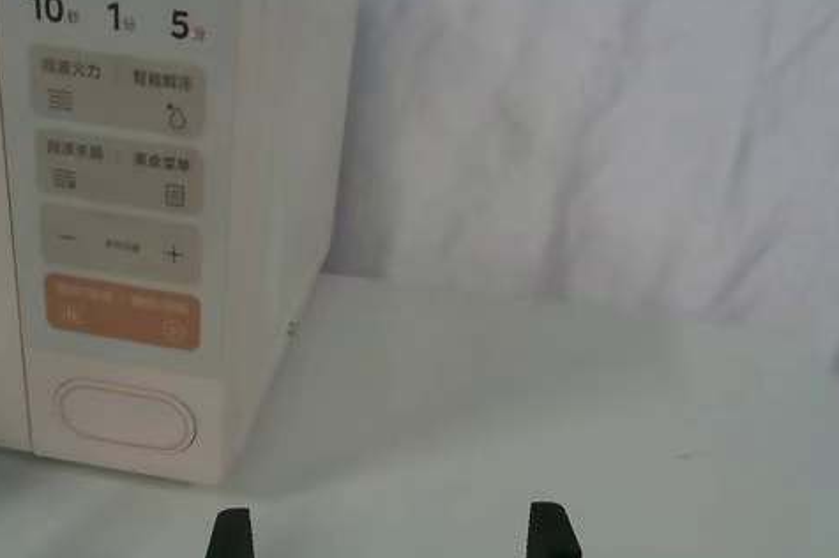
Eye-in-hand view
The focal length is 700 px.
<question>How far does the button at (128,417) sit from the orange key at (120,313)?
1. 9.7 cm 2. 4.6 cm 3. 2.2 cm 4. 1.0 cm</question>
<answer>2.</answer>
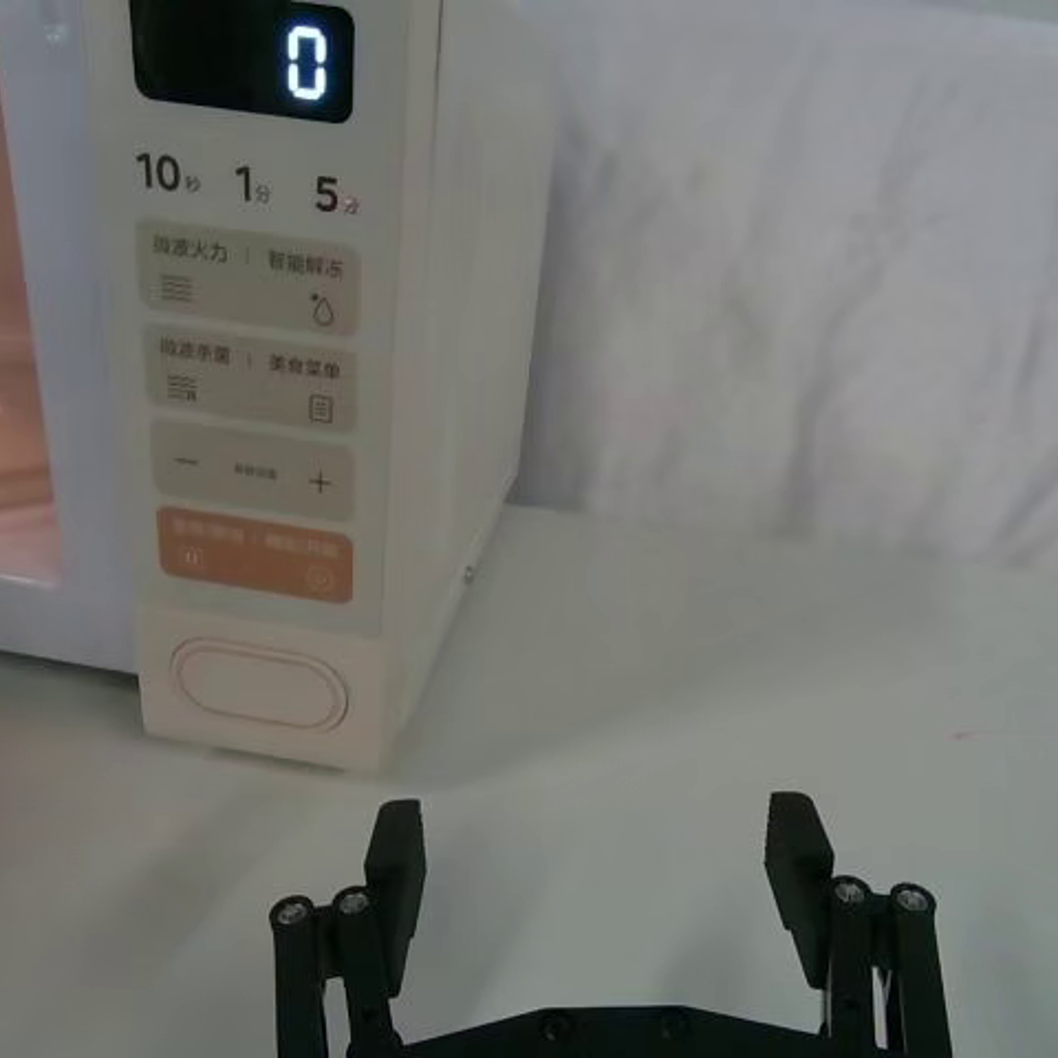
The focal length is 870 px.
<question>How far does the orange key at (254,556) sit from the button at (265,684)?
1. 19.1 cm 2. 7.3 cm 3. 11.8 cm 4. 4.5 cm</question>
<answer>4.</answer>
